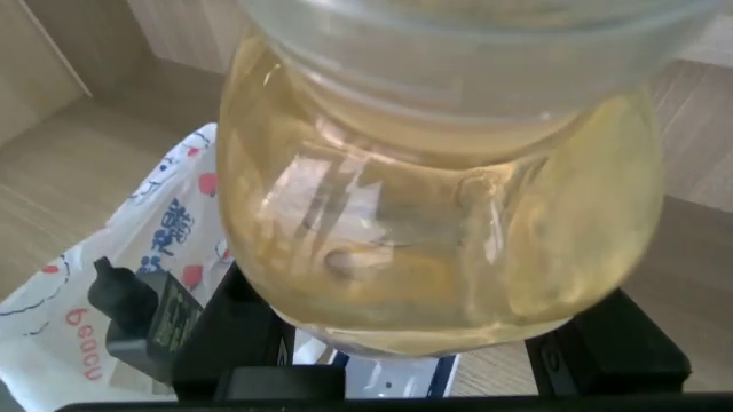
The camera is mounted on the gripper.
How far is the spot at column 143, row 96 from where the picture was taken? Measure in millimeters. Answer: 641
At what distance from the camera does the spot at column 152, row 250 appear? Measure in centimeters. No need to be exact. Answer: 37
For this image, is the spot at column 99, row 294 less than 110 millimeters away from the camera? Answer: No.
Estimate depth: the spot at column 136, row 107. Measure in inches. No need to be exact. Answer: 25
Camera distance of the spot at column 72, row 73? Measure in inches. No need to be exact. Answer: 24
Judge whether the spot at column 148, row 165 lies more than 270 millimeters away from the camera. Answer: Yes.
